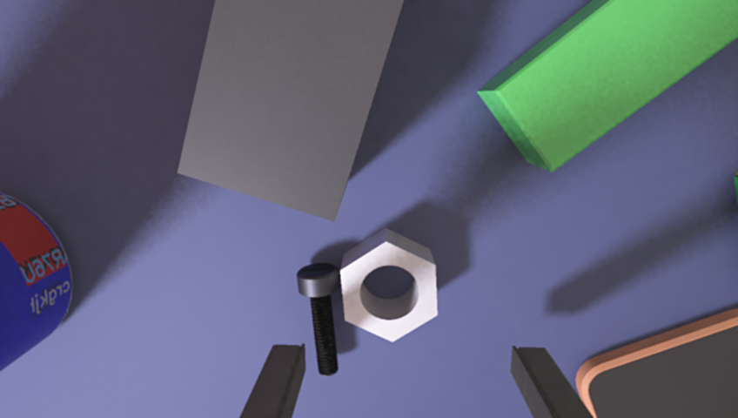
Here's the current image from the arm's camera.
Q: Of the nut @ (x=392, y=310) and the bolt @ (x=319, y=292), which do my fingertips lie closer to?
[1] the nut [2] the bolt
A: 1
Q: whats the distance gripper tips -> the block @ (x=602, y=70)
[1] 110 millimeters [2] 199 millimeters [3] 61 millimeters [4] 361 millimeters
A: 1
Q: How much farther forward along the gripper's pointing direction is the spot at (x=515, y=37) than the fingertips?
[1] 16 millimeters [2] 29 millimeters
A: 1
Q: Before approaching the spot at (x=405, y=34), how far must I move horizontally and vertically to be lined up?
[1] left 2 millimeters and up 109 millimeters [2] left 2 millimeters and down 109 millimeters
A: 1
Q: What is the separation between the fingertips and the spot at (x=122, y=333)?
[1] 12 millimeters [2] 53 millimeters [3] 113 millimeters [4] 25 millimeters
A: 3
Q: Lining up with the spot at (x=515, y=37) — what's the left/right and up/down move for the gripper?
[1] right 35 millimeters and down 108 millimeters [2] left 35 millimeters and down 108 millimeters [3] right 35 millimeters and up 108 millimeters [4] left 35 millimeters and up 108 millimeters
A: 3
Q: What forward advance puts the fingertips level with the spot at (x=405, y=34) in millimeters?
A: 15 millimeters
